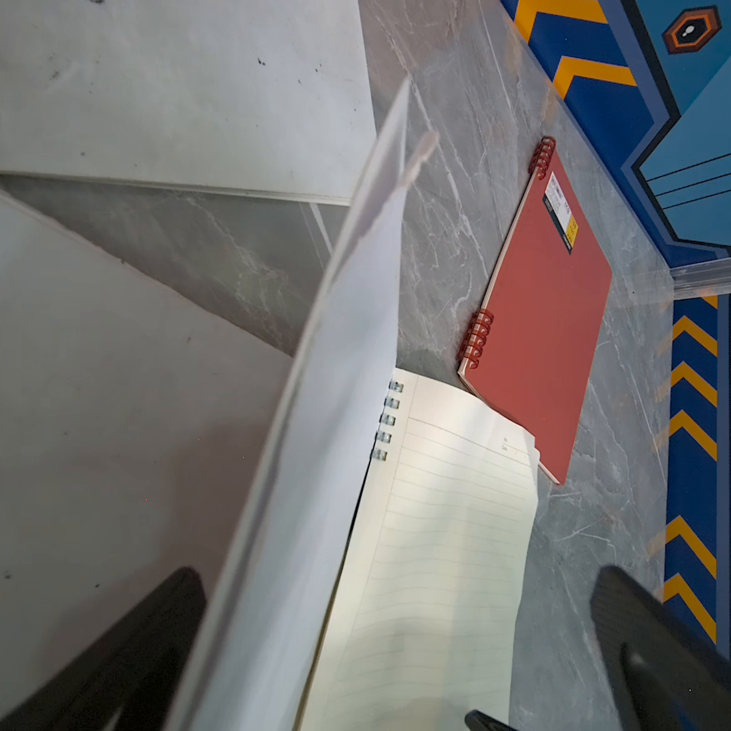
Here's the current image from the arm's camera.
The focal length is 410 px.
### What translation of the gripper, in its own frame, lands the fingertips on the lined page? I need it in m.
0.009 metres to the right / 0.180 metres down / 0.090 metres forward

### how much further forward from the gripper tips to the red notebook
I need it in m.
0.264 metres

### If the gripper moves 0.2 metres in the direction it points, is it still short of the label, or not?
yep

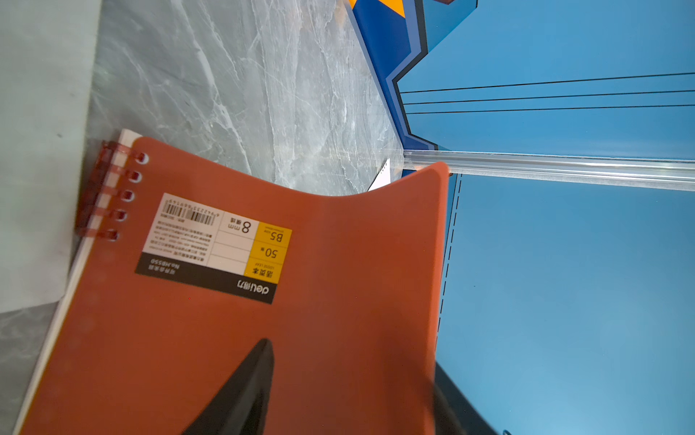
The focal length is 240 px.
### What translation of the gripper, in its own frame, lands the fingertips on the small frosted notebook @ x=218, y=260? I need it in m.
0.064 metres to the left / 0.010 metres up / 0.041 metres forward

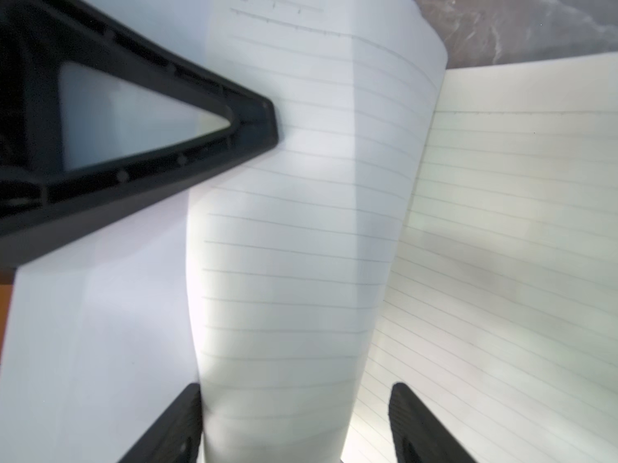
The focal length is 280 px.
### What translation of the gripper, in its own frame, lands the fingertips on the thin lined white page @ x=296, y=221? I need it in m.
0.001 metres to the left / 0.051 metres up / 0.026 metres forward

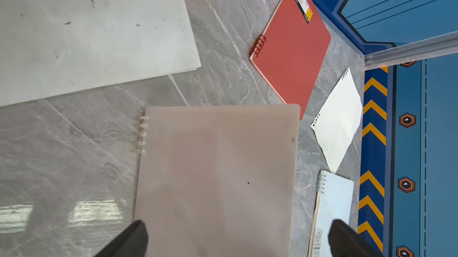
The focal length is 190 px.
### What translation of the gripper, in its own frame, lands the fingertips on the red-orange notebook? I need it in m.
0.114 metres to the right / 0.041 metres up / 0.379 metres forward

